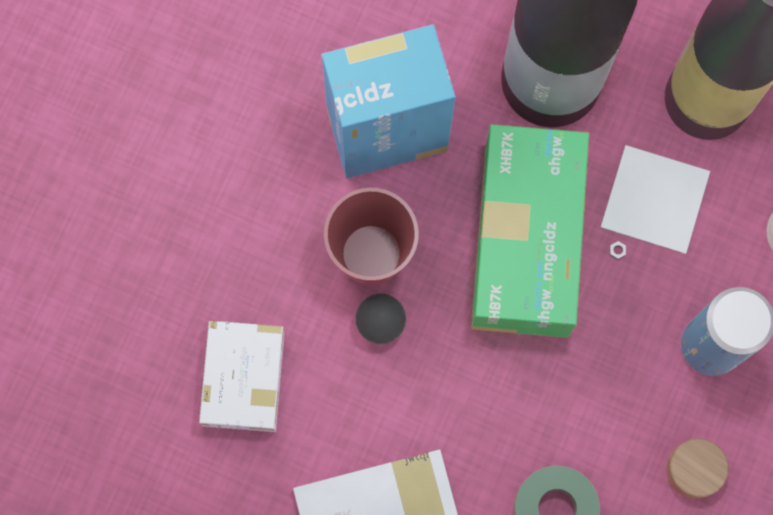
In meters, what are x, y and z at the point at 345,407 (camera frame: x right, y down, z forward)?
(-0.034, 0.126, 1.552)

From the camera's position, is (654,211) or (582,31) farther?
(654,211)

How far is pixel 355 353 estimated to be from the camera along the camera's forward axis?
5.121 ft

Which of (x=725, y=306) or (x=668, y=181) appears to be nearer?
(x=725, y=306)

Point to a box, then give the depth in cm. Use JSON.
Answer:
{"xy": [389, 100], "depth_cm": 142.9}

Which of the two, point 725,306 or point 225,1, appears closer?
point 725,306

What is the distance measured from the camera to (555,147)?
5.008 ft

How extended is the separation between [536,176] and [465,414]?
209 millimetres

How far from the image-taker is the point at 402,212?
151.4 centimetres

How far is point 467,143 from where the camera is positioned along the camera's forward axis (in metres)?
1.60

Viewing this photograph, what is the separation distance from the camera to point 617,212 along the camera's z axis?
1583mm

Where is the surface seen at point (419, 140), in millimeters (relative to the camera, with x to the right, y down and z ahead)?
(27, -97, 1530)

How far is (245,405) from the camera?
1524mm

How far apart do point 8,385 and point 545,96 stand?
51.1 centimetres

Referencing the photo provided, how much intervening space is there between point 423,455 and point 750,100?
0.40 m

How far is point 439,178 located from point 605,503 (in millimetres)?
311

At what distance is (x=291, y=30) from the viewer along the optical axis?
161.6cm

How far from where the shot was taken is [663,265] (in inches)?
62.09
